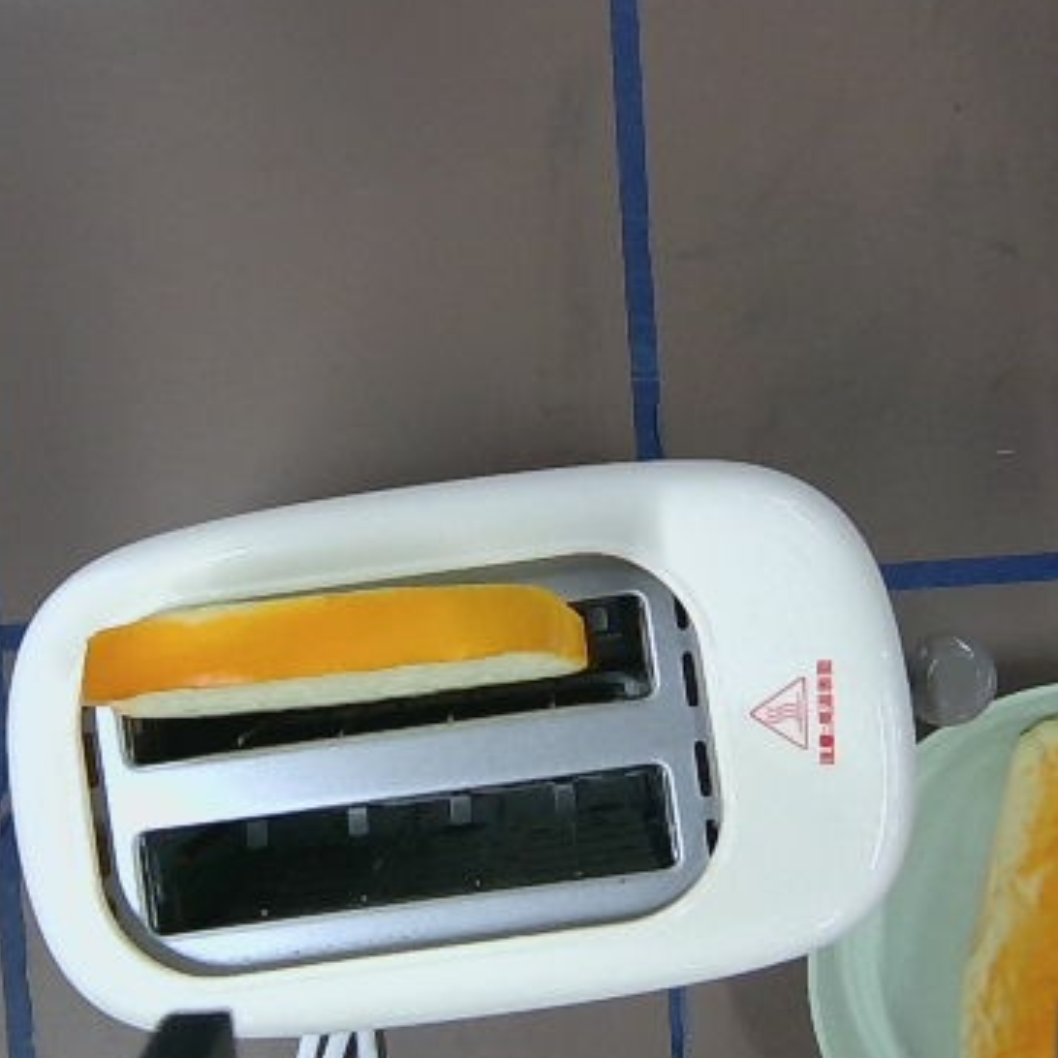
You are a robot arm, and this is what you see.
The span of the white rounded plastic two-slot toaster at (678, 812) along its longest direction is nine inches.
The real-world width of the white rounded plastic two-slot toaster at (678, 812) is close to five inches.
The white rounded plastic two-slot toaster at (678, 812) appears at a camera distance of thirteen inches.
